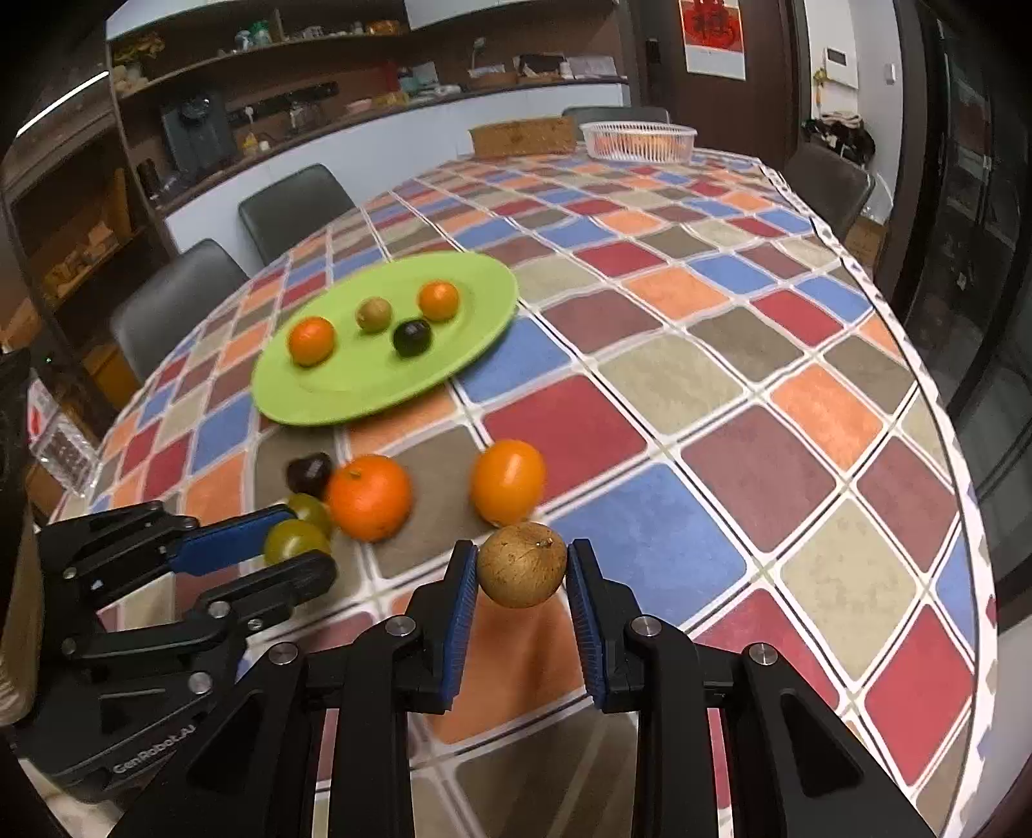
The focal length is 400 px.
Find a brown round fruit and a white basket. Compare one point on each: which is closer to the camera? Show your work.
Brown round fruit: at (521, 565), depth: about 11.0 cm
White basket: at (639, 139), depth: about 62.2 cm
Comparison: 11.0 < 62.2
Closer: brown round fruit
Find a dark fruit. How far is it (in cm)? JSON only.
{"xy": [308, 472], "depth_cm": 18.7}
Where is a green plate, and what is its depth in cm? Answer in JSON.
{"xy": [478, 349], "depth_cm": 22.8}
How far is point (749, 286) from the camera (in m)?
0.280
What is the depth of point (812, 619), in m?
0.121
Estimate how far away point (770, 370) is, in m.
0.214
